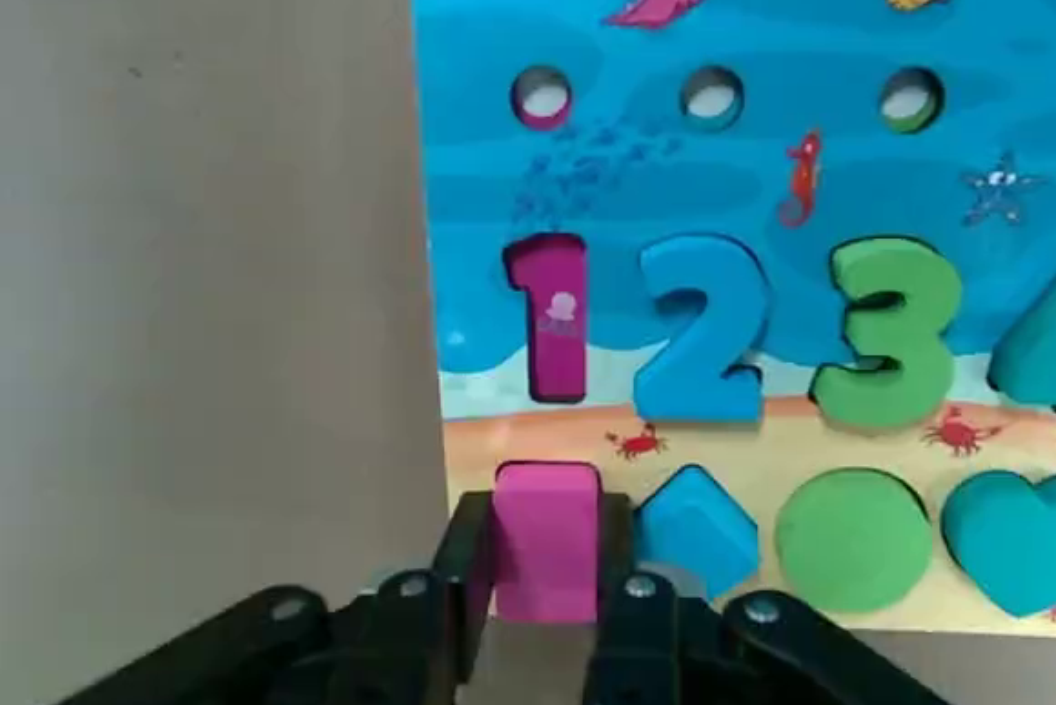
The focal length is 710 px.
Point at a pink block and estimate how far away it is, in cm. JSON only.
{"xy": [543, 501], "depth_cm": 14.5}
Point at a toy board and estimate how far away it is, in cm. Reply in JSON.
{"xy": [794, 155], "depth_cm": 12.2}
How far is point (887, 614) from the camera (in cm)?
15.6
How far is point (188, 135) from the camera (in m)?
0.147
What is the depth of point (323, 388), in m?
0.164
